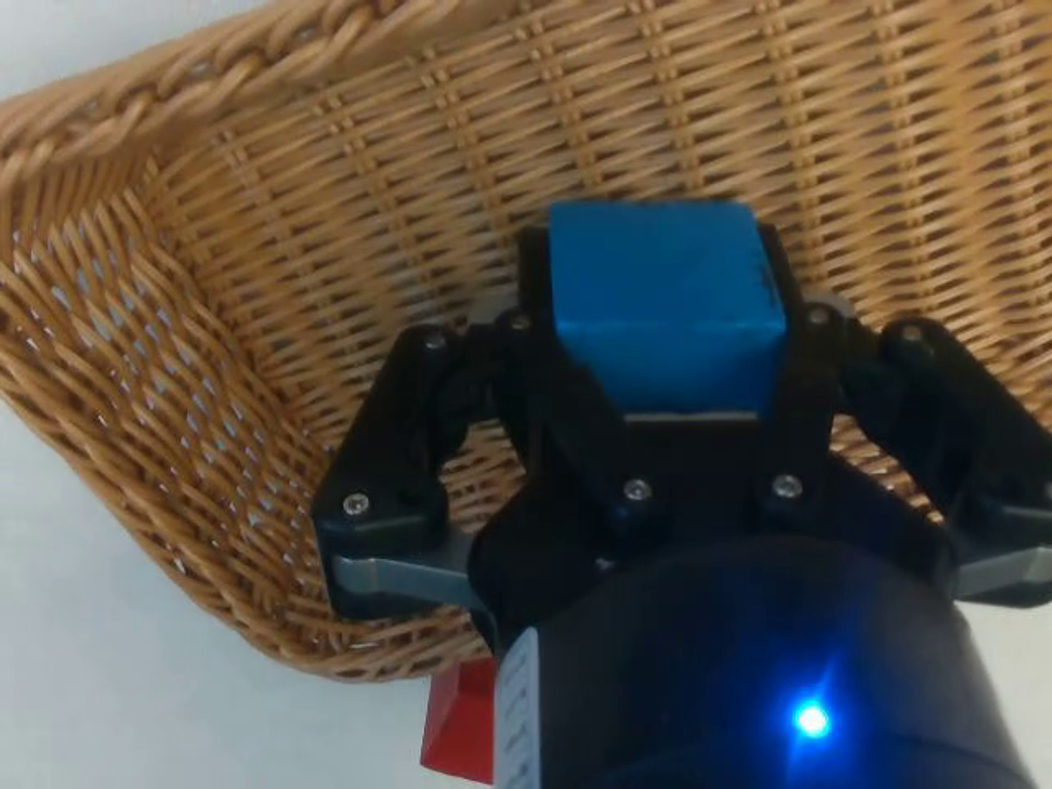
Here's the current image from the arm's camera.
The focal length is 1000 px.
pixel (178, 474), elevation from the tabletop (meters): 0.052
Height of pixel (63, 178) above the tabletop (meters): 0.037
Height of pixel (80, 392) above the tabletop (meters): 0.059
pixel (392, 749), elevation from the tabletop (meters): 0.000
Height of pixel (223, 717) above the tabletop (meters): 0.000
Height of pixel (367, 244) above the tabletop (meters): 0.015
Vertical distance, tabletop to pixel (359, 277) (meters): 0.015
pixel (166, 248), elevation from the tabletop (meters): 0.015
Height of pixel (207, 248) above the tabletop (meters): 0.016
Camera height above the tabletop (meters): 0.249
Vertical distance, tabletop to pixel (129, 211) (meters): 0.019
